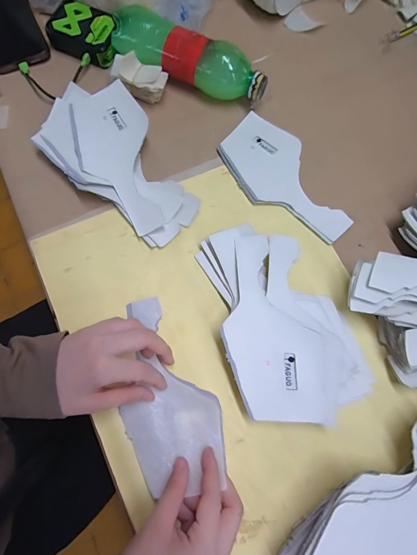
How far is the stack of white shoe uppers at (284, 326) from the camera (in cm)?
32.0
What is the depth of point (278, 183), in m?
0.37
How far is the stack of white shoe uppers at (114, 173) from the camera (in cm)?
36.5
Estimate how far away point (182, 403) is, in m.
0.29
